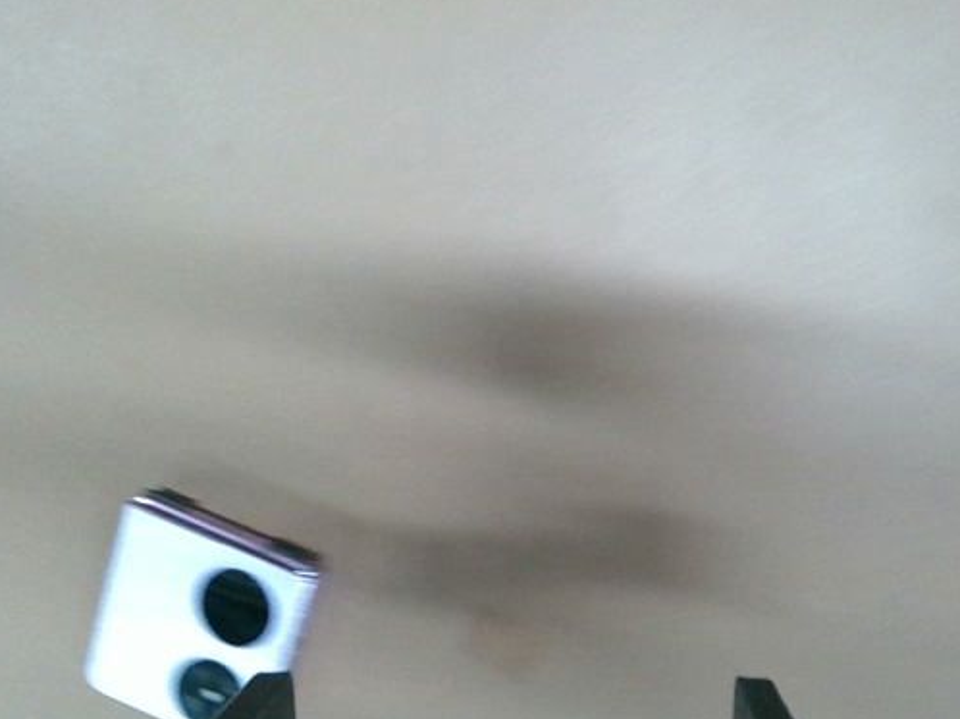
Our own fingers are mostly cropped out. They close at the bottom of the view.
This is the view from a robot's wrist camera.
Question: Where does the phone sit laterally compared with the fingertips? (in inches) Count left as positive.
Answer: 5

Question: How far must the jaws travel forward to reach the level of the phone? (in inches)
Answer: 4

